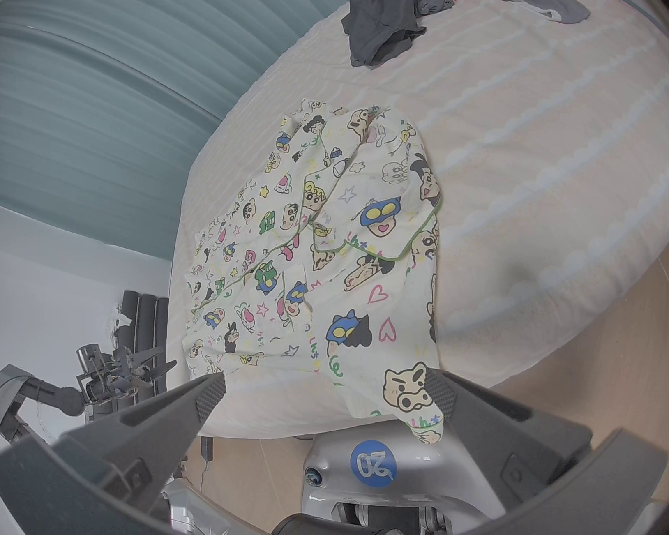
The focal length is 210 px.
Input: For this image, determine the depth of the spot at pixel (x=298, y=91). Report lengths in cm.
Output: ~48.7 cm.
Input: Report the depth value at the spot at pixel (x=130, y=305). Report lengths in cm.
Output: ~148.0 cm.
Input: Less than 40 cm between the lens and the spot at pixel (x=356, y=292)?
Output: Yes.
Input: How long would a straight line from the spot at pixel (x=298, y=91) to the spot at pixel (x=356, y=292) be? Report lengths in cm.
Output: ~59.5 cm.
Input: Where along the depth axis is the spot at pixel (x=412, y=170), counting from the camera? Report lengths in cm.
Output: ~19.0 cm.
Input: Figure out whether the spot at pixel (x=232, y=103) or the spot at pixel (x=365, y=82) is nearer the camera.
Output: The spot at pixel (x=365, y=82).
